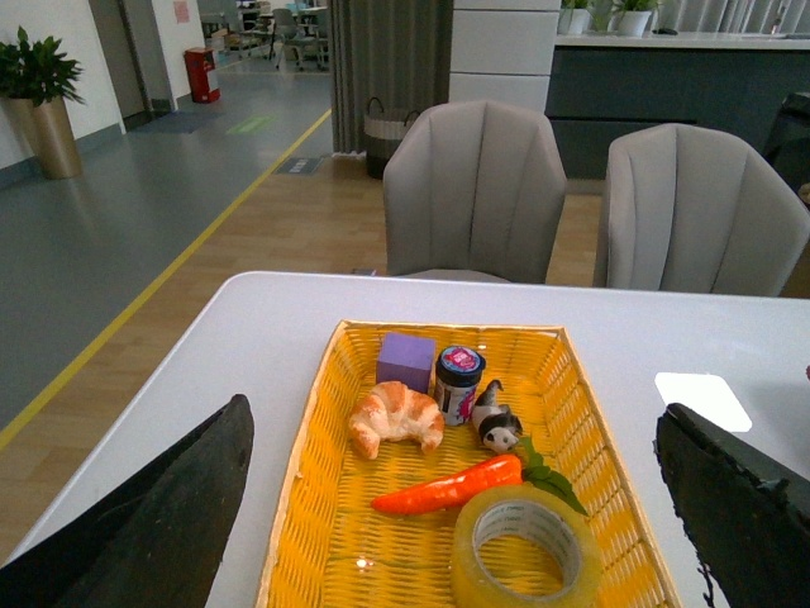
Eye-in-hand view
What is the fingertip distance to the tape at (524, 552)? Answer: 38.9 centimetres
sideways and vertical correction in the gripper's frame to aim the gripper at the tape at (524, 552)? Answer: right: 9.4 centimetres, down: 32.5 centimetres
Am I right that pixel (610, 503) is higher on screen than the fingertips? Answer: no
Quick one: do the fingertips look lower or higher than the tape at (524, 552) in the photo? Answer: higher
